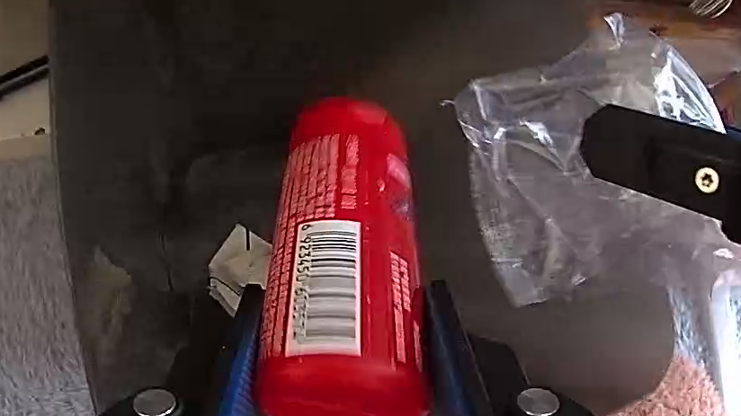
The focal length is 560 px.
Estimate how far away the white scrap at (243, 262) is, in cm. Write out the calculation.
Actual size: about 2.1 cm
Edges: (217, 301), (261, 238)
Size in pixels = sqrt((261 - 217)^2 + (301 - 238)^2) = 77 px
Depth = focal length * actual size / size in pixels = 560 * 2.1 / 77 = 15.3 cm
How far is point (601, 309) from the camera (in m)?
0.171
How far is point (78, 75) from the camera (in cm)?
14.0
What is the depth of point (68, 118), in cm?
13.7
